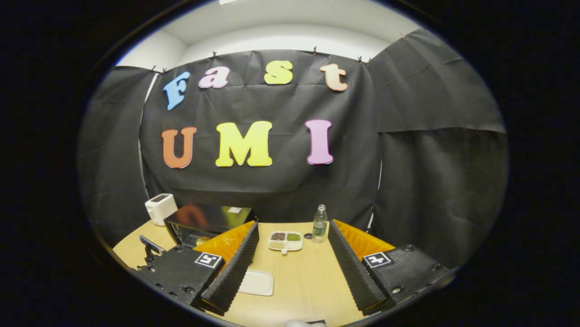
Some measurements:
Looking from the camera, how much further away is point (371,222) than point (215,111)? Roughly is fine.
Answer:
Roughly 162 mm
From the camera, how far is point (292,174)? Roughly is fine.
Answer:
Roughly 875 mm
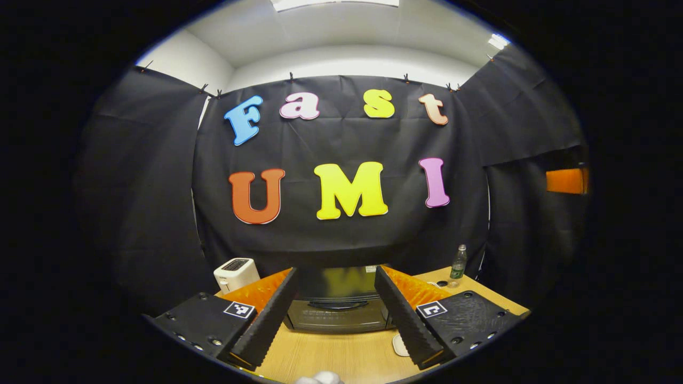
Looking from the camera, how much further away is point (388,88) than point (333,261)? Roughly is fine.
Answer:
Roughly 125 mm
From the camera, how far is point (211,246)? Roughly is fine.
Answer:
Roughly 688 mm
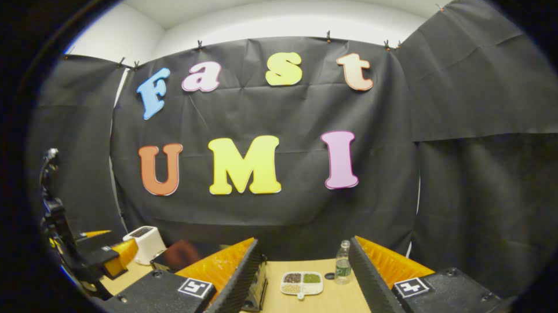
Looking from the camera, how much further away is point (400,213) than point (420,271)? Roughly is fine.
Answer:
Roughly 745 mm
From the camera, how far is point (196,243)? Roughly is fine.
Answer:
Roughly 631 mm
